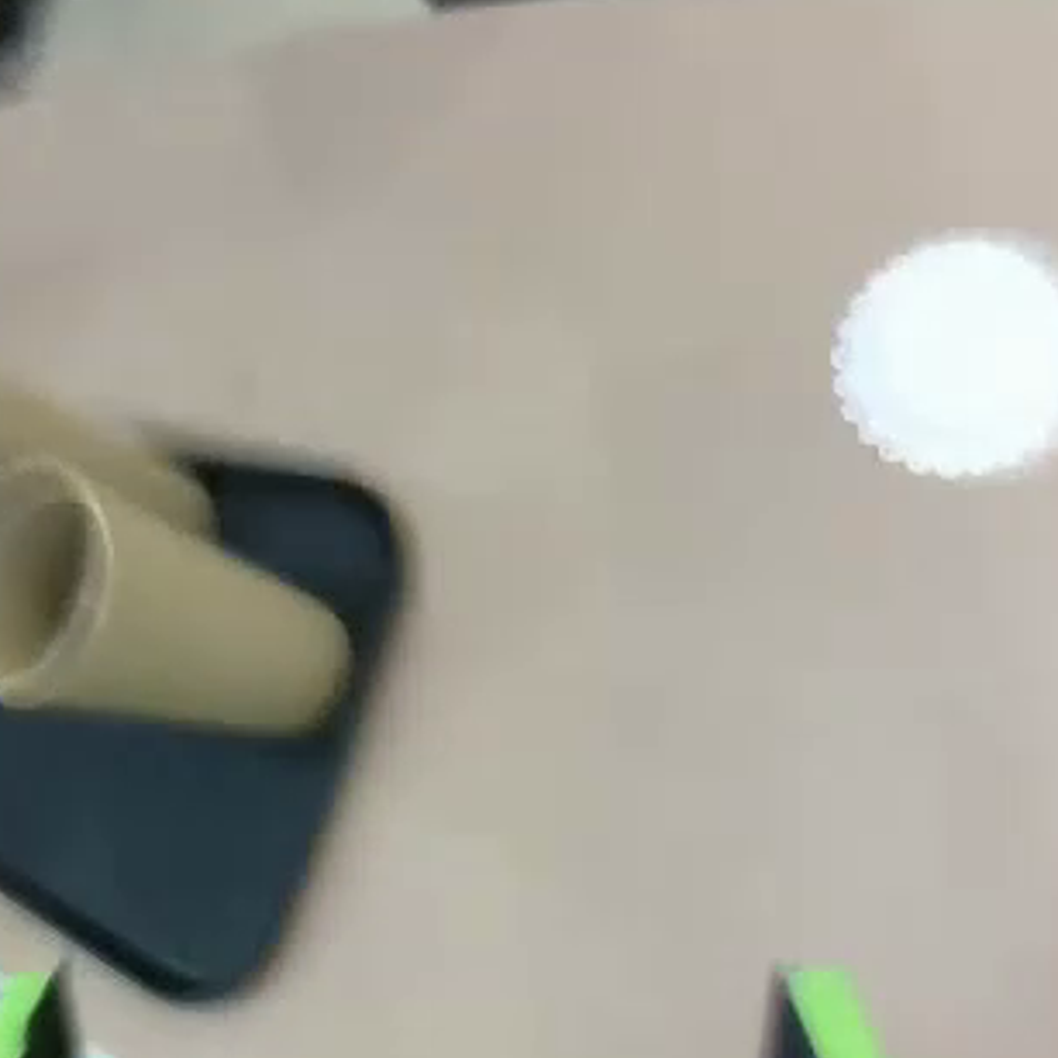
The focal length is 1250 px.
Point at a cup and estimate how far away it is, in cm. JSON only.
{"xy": [94, 604], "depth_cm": 43.3}
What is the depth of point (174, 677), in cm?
47.8
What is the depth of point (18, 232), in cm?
84.8
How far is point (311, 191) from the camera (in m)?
0.658
